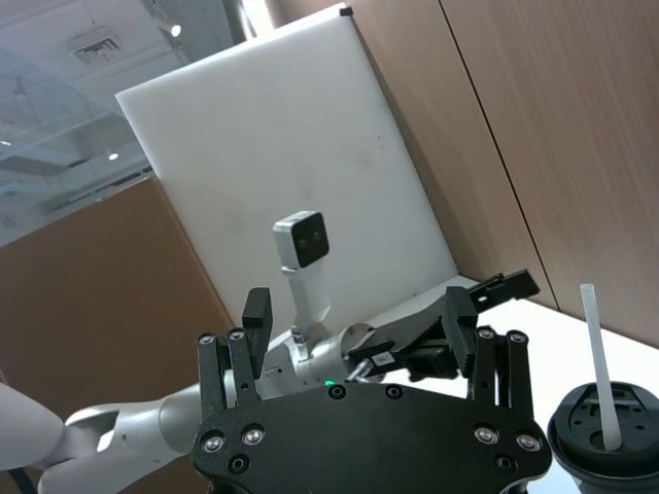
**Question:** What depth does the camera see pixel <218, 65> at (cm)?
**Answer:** 79.9

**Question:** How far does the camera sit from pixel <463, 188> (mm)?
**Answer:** 754

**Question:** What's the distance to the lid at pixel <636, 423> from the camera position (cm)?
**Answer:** 27.1

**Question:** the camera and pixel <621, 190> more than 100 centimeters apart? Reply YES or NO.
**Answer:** NO.

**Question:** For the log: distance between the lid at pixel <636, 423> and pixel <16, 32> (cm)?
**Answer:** 295.0

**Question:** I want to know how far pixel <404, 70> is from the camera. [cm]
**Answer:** 73.7

